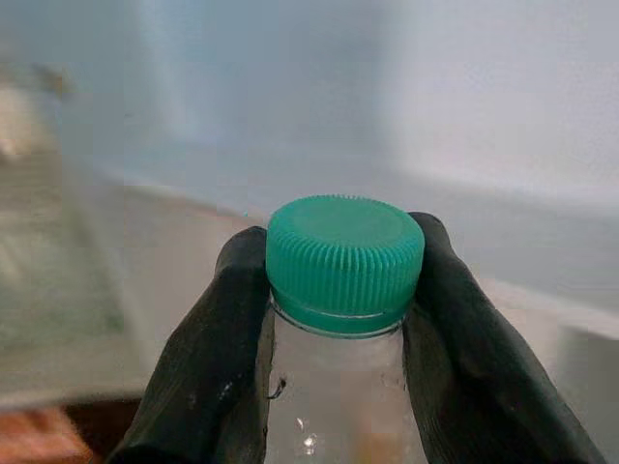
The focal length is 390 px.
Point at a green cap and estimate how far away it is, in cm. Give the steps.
Pixel: (344, 255)
Opposite edges: (266, 259), (419, 273)
Size in pixels = √((419 - 266)² + (273 - 259)²) = 154 px
Physical size ≈ 2.8 cm
Distance from the camera = focal length · physical size / size in pixels = 390 · 2.8 / 154 = 7.1 cm
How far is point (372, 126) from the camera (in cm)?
17.8
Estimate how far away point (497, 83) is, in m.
0.140
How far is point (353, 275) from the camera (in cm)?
6.5
